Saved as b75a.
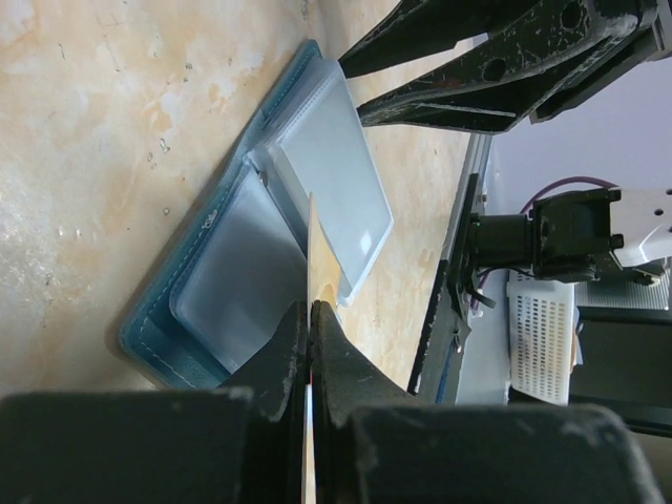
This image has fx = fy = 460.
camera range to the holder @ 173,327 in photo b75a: 12.4 cm
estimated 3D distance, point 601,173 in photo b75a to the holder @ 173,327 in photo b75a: 82.2 cm
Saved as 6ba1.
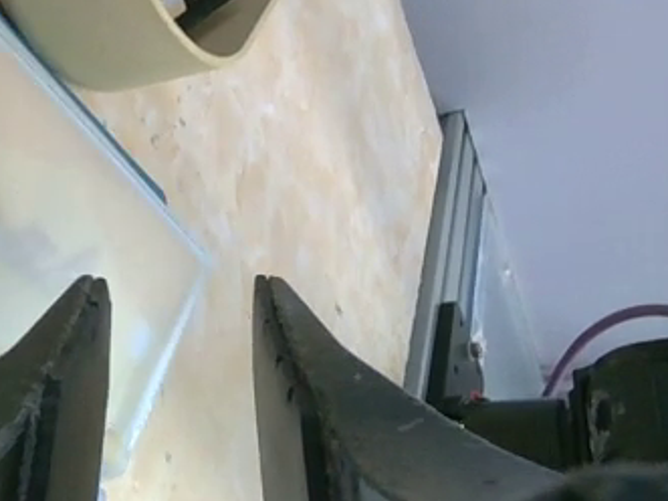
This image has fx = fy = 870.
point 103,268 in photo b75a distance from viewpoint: 11.1 cm
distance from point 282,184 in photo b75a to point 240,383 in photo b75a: 10.0 cm
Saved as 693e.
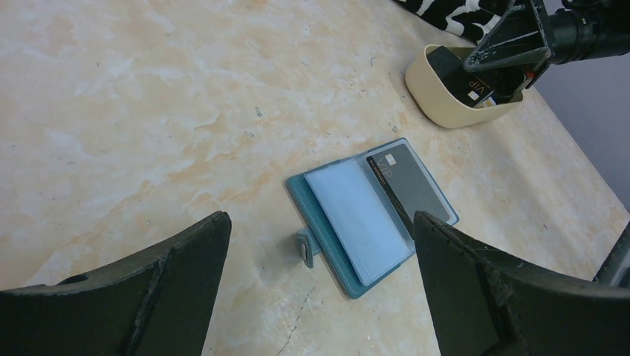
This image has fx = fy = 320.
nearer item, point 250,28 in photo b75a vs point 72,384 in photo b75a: point 72,384 in photo b75a
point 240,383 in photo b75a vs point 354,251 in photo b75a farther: point 354,251 in photo b75a
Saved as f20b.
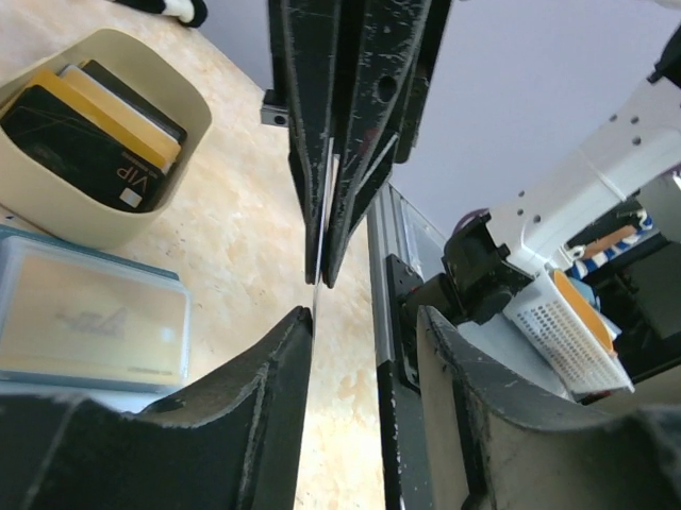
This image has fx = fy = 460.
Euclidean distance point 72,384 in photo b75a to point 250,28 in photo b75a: 13.5 cm
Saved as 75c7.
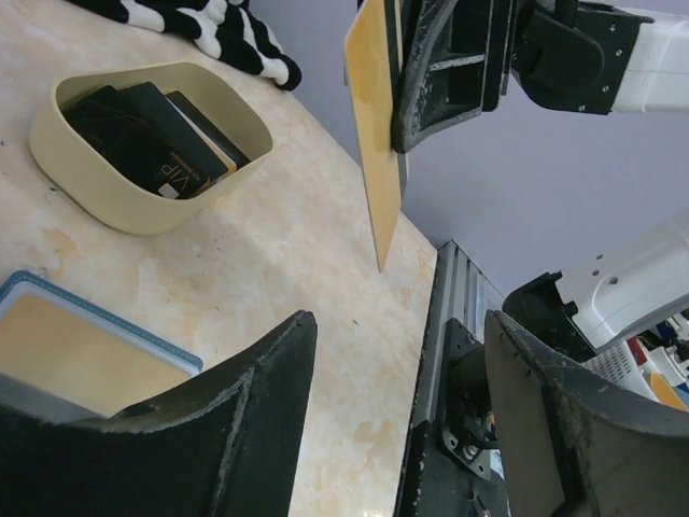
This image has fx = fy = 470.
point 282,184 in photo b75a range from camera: 16.8 cm
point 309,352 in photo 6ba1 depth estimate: 10.7 cm
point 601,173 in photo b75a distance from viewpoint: 77.2 cm
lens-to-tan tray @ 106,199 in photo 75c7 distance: 28.6 cm
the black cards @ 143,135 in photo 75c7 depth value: 32.2 cm
